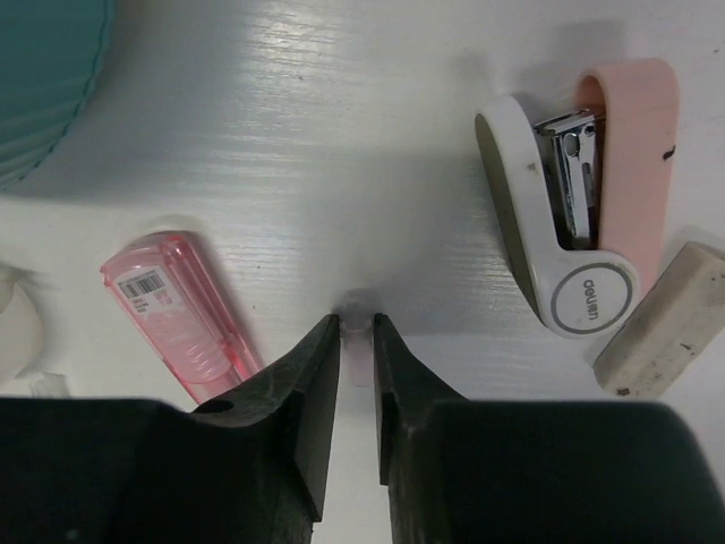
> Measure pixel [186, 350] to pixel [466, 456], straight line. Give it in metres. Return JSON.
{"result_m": 0.128}
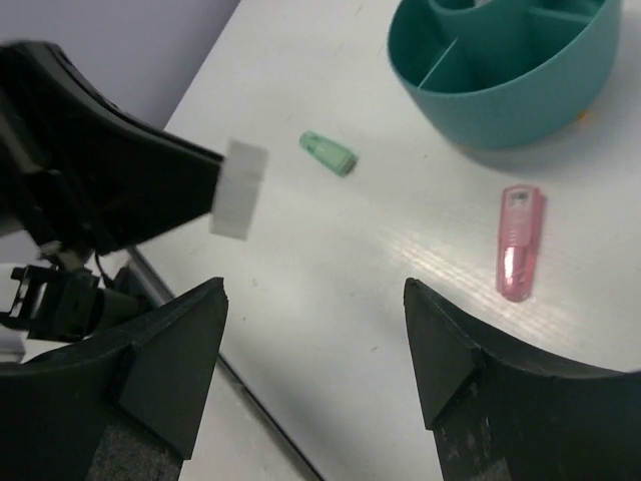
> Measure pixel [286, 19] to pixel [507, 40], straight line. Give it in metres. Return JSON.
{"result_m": 0.412}
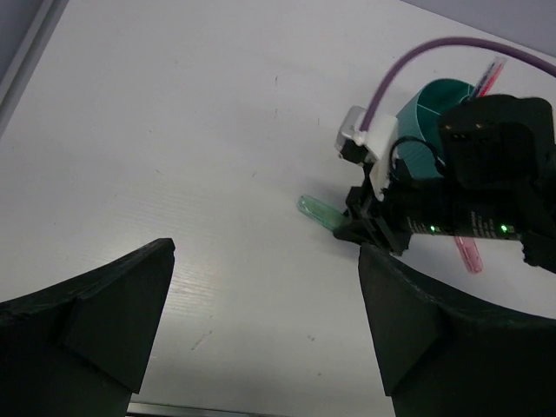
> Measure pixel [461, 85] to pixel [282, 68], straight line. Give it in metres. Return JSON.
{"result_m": 0.253}
